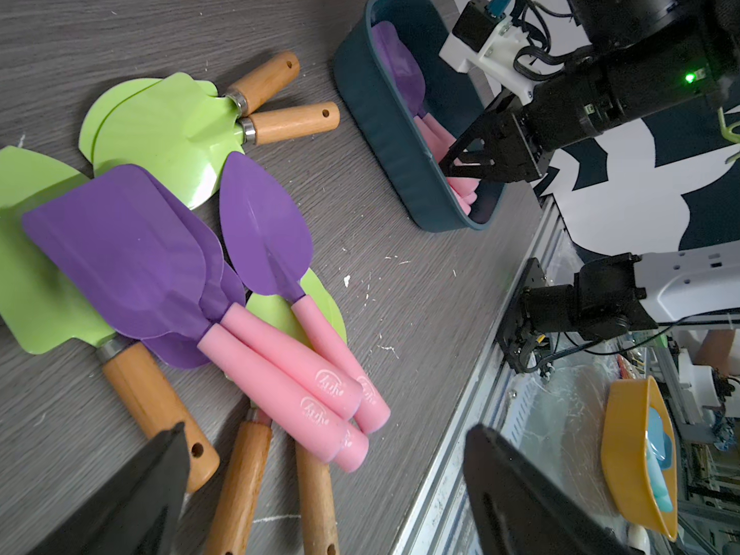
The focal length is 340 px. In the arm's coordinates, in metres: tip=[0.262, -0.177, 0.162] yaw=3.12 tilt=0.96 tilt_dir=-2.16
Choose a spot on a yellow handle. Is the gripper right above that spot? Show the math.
Yellow handle: at (151, 400)
Spot straight below the gripper: (186, 409)
Gap right in the picture ~ -0.018 m
Gap up in the picture ~ 0.006 m
Picture right, in the arm's axes = (cos(yaw), sin(yaw)) = (cos(3.12), sin(3.12)) = (-1.000, 0.022)
Picture up, in the arm's axes = (-sin(yaw), cos(yaw)) = (-0.022, -1.000)
Move = gap right * picture right + gap up * picture up = -0.018 * (-1.000, 0.022) + 0.006 * (-0.022, -1.000) = (0.018, -0.006) m
Target = tip + move = (0.262, -0.177) + (0.018, -0.006) = (0.280, -0.183) m
Distance to move = sqrt(0.018**2 + (-0.006)**2) = 0.019 m
Lined up (within 0.02 m)? 0.019 < 0.02, so yes
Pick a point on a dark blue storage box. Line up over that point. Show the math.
Dark blue storage box: at (367, 88)
Spot straight below the gripper: (186, 409)
Gap right in the picture ~ 0.136 m
Gap up in the picture ~ 0.254 m
Picture right, in the arm's axes = (cos(yaw), sin(yaw)) = (cos(3.12), sin(3.12)) = (-1.000, 0.022)
Picture up, in the arm's axes = (-sin(yaw), cos(yaw)) = (-0.022, -1.000)
Move = gap right * picture right + gap up * picture up = 0.136 * (-1.000, 0.022) + 0.254 * (-0.022, -1.000) = (-0.142, -0.251) m
Target = tip + move = (0.262, -0.177) + (-0.142, -0.251) = (0.120, -0.428) m
Distance to move = sqrt((-0.142)**2 + (-0.251)**2) = 0.288 m
Already lined up (within 0.02 m)? 0.288 >= 0.02, so no
